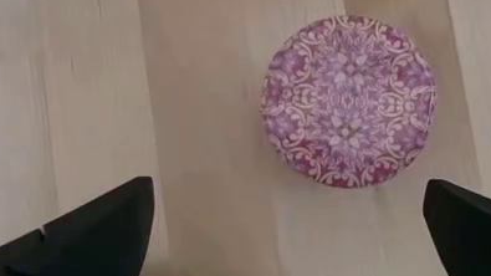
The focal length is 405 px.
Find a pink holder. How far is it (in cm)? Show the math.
Position in the image: (350, 99)
Edge pixels: (322, 183), (373, 19)
Size in pixels = √((373 - 322)² + (183 - 19)²) = 172 px
True size ≈ 6.2 cm
Distance from the camera = focal length · true size / size in pixels = 405 · 6.2 / 172 = 14.6 cm
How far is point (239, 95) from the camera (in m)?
0.185
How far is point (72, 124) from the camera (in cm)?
18.4
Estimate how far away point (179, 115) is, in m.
0.185
